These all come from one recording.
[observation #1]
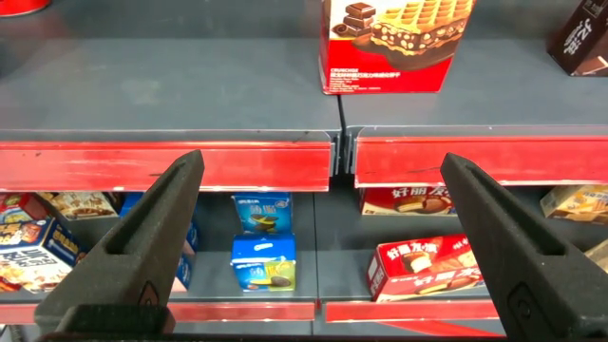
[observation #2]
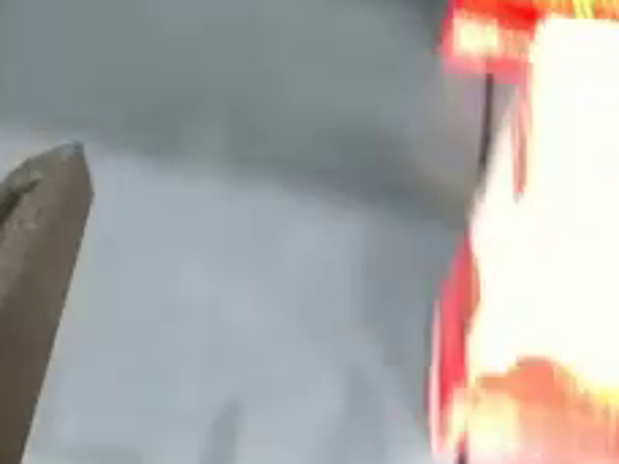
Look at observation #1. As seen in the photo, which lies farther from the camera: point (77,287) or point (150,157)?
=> point (150,157)
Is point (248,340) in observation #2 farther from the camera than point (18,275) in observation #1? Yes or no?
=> no
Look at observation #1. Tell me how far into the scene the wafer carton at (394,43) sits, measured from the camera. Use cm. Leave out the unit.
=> 22.8
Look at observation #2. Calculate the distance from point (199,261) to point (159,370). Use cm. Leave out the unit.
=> 4.9
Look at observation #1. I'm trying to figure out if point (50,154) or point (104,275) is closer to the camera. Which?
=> point (104,275)
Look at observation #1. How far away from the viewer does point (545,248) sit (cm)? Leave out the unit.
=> 8.1
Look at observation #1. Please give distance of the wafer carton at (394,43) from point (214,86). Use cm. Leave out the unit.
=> 15.4
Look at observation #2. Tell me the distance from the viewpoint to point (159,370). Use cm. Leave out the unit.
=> 31.9
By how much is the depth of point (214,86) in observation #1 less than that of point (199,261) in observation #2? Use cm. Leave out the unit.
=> 7.8
